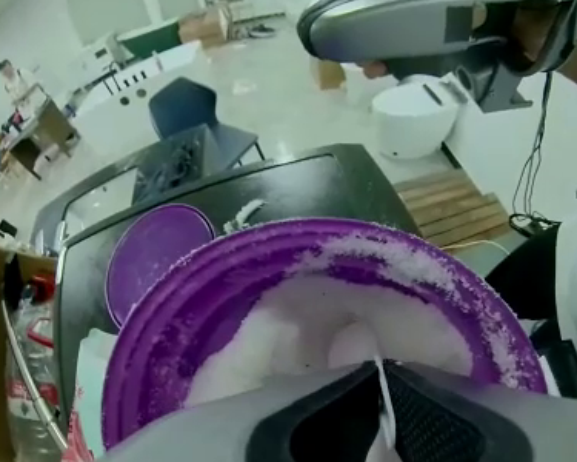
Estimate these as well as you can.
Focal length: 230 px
From where this photo was taken, how far away is the point at [314, 103] in centimetres?
~227 cm.
Distance between the point at [220, 288] and the point at [480, 251] please
Give it in centimetres.
~150 cm.
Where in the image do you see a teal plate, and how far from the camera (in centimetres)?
I'd need a view that shows the teal plate, and this one doesn't.
I need to know if the purple bowl near [259, 276] is closer than 21 cm to the camera.
Yes.
